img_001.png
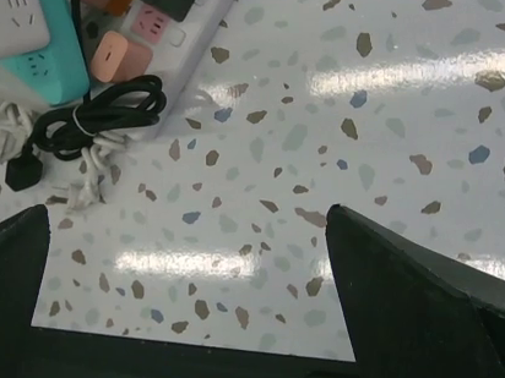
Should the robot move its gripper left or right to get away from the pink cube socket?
right
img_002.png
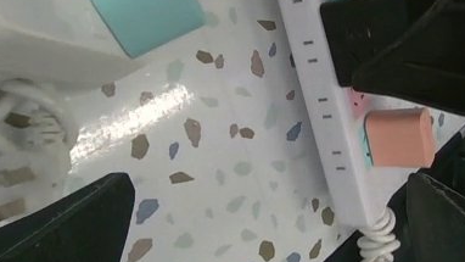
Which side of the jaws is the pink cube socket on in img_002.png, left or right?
right
